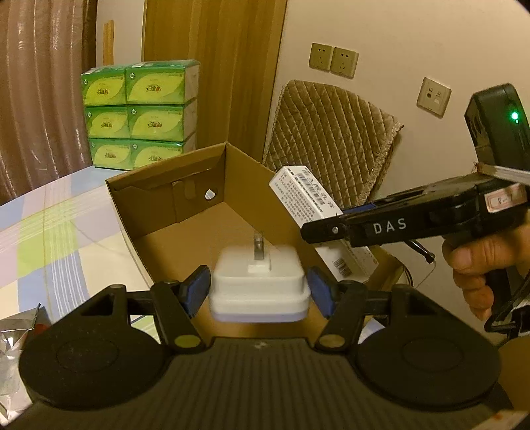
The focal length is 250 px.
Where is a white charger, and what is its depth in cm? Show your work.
Pixel: (260, 284)
Edges: (212, 278), (306, 278)
Size in the image = 306 - 212 = 94 px
Physical size ~ 5.3 cm
Distance = focal length * physical size / size in the image = 250 * 5.3 / 94 = 14.1 cm
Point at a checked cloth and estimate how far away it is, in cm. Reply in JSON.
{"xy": [50, 232], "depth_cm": 34.9}
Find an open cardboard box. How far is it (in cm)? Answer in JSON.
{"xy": [185, 212], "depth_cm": 42.3}
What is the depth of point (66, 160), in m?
1.09
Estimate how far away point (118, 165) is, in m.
0.52
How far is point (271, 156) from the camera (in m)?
0.89
